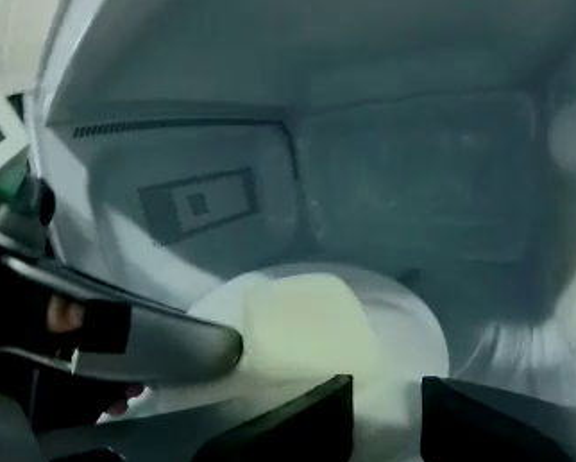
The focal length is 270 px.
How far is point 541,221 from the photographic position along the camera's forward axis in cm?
15.5

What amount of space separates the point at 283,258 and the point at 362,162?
0.485ft

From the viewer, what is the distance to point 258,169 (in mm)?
336

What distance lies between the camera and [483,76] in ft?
0.532

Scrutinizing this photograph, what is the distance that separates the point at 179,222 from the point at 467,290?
0.894 feet

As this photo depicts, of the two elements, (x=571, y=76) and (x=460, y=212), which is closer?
(x=571, y=76)

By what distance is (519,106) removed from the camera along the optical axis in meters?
0.169

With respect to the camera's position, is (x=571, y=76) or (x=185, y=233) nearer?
(x=571, y=76)

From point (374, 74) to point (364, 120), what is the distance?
75 millimetres

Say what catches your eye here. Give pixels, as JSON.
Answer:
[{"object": "plate", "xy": [406, 321]}]

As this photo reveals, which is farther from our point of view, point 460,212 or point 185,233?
point 185,233

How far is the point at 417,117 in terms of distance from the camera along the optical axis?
0.239 meters

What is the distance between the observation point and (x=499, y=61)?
133 mm

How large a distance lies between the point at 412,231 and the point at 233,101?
0.736ft

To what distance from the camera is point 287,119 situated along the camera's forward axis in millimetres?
323

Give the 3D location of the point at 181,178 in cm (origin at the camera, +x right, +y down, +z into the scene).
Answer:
(-10.2, -4.9, 26.8)

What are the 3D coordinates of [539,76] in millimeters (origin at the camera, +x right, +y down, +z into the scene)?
(170, -121, 124)

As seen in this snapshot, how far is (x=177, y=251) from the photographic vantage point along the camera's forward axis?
0.271 metres
